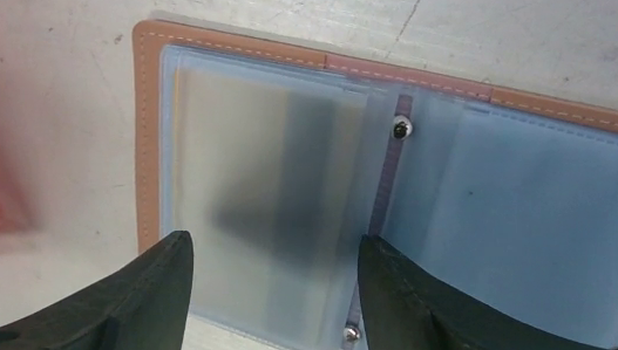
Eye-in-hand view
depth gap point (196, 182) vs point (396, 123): 2.7 cm.
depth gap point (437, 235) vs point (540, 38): 2.2 cm.
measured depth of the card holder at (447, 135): 13.4 cm.
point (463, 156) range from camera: 13.4 cm.
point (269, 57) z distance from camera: 14.4 cm.
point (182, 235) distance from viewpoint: 13.6 cm.
